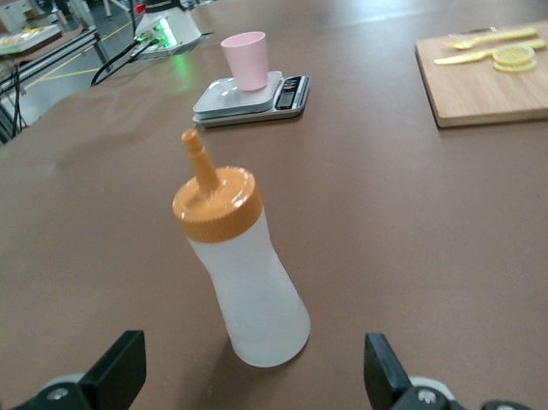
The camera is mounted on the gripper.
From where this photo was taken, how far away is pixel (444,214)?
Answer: Somewhere near 0.387 meters.
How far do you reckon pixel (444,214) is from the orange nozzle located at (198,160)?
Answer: Straight line: 0.283 meters.
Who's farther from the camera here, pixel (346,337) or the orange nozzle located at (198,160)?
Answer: Probably pixel (346,337).
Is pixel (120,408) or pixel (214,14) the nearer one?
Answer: It looks like pixel (120,408) is nearer.
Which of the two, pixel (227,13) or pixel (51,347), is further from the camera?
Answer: Pixel (227,13) is further away.
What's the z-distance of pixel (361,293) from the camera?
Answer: 0.336 meters, roughly.
